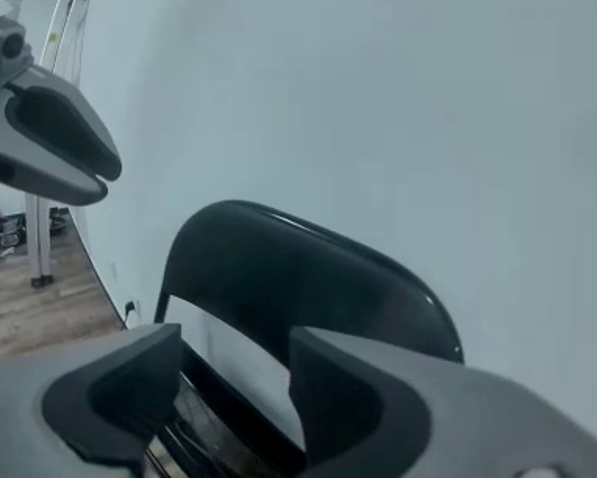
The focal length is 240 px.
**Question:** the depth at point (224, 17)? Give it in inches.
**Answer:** Around 10.2 inches.

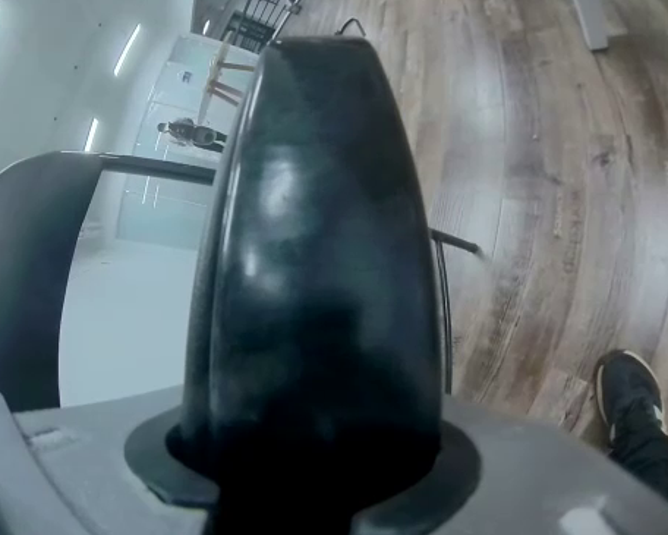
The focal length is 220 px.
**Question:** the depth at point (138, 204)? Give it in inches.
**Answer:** Around 133.0 inches.

